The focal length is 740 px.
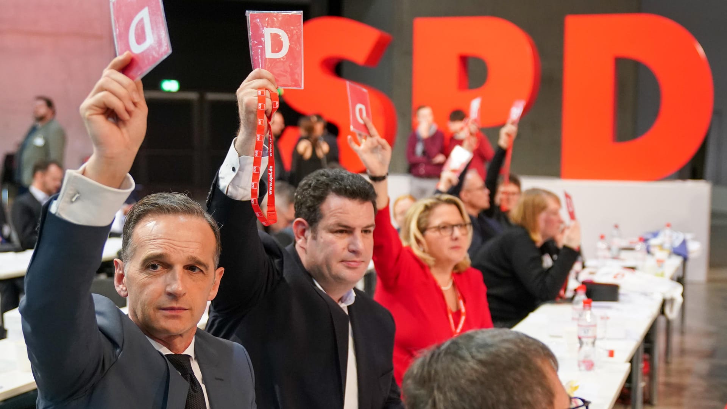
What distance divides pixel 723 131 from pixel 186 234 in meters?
13.1

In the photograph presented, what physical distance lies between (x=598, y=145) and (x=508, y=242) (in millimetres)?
4474

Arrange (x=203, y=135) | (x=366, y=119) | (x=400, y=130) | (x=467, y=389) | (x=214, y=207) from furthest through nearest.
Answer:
(x=203, y=135) → (x=400, y=130) → (x=366, y=119) → (x=214, y=207) → (x=467, y=389)

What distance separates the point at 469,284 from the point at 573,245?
91cm

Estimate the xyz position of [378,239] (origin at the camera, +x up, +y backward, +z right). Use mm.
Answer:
(-131, -2752, 54)

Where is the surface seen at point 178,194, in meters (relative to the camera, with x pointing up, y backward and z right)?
(0.02, -1.48, -0.37)

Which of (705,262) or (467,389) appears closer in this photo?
(467,389)

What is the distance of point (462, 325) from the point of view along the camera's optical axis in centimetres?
300

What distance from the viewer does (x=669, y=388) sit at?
4.71 m

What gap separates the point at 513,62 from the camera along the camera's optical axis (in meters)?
8.00

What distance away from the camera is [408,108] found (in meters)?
10.4

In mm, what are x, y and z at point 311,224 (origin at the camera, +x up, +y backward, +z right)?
(-55, -2043, -145)

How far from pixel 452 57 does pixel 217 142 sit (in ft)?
25.3

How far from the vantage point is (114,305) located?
1335 millimetres

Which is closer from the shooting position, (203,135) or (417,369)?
(417,369)

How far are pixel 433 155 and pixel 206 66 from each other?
6.68 m

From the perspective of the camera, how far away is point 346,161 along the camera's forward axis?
9164mm

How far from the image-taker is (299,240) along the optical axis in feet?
6.76

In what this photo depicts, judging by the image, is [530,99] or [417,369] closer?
[417,369]

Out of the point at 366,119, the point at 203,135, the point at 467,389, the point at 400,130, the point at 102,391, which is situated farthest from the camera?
the point at 203,135

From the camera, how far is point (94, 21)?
36.3ft

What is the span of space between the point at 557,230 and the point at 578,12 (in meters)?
6.82

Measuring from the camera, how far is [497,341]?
108 centimetres
